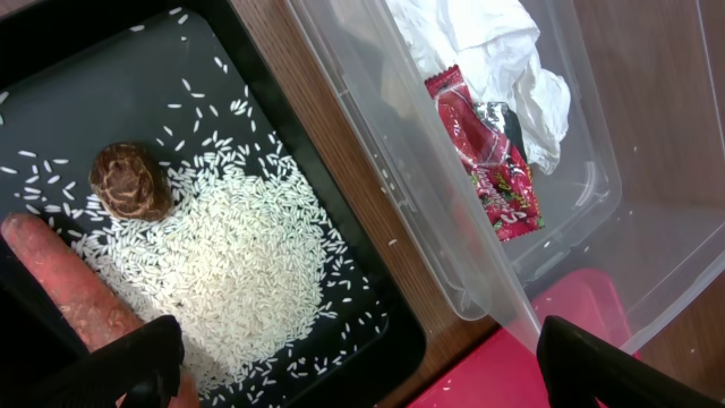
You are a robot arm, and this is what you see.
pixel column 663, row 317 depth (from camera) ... 8 inches
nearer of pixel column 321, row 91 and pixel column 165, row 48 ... pixel column 165, row 48
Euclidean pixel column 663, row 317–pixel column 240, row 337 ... 10 inches
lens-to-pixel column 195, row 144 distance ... 8 inches
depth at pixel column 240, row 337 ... 9 inches
